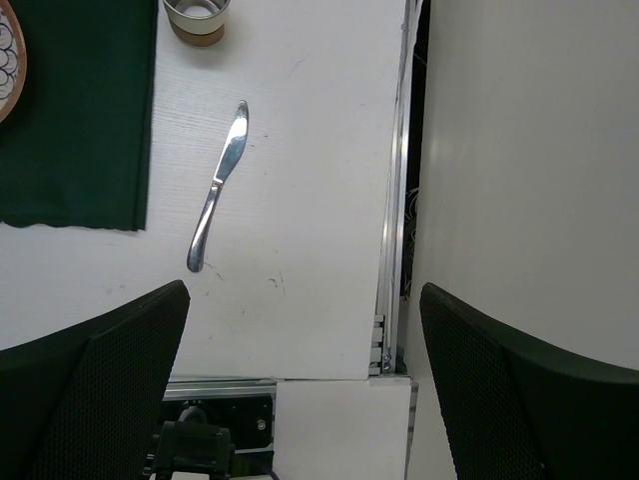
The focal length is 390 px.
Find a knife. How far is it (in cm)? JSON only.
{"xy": [236, 140], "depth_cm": 49.7}
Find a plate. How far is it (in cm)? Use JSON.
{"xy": [16, 55], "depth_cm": 41.0}
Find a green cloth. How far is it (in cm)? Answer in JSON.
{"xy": [76, 132], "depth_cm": 44.8}
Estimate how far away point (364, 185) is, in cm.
54.2
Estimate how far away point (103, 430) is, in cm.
9.1
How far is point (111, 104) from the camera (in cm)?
45.6
